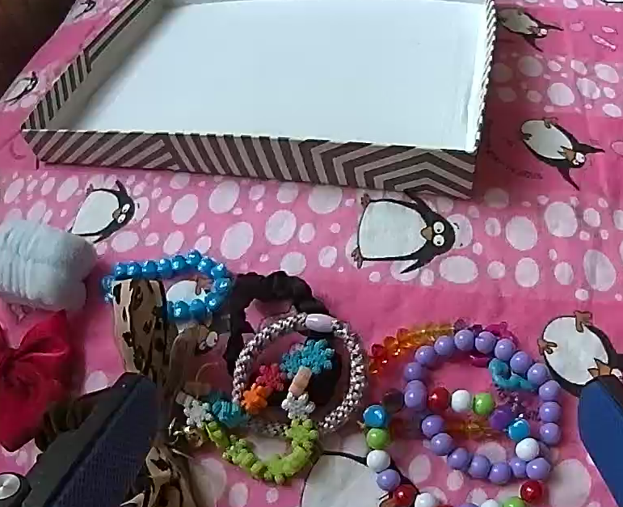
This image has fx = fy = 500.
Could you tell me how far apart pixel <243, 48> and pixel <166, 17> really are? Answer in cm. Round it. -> 13cm
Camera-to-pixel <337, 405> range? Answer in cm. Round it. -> 21cm
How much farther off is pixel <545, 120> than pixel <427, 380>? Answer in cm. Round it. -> 7cm
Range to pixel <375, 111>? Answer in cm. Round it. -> 31cm
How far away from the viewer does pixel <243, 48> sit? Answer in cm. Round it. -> 38cm
